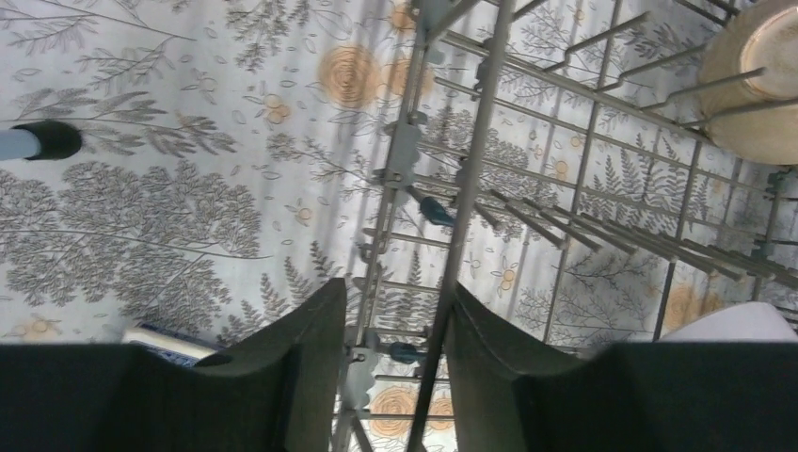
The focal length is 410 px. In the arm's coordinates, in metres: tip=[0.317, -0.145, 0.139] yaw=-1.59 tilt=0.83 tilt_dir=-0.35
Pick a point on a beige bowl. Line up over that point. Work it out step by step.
Beige bowl: at (755, 44)
Where the gripper would land: (332, 240)
Gap right in the image: about 0.243 m
Gap up in the image: about 0.122 m
Image right, in the arm's axes = (cos(yaw), sin(yaw)) = (cos(-1.59), sin(-1.59)) = (-0.019, -1.000)
Image up, in the arm's axes = (-sin(yaw), cos(yaw)) = (1.000, -0.019)
Move = gap right * image right + gap up * image up = 0.243 * (-0.019, -1.000) + 0.122 * (1.000, -0.019) = (0.117, -0.245) m
New position = tip + move = (0.317, -0.145) + (0.117, -0.245) = (0.434, -0.390) m
Length of the move = sqrt(0.117^2 + (-0.245)^2) = 0.272 m
Lined up before the move (within 0.02 m)? 0.272 >= 0.02, so no
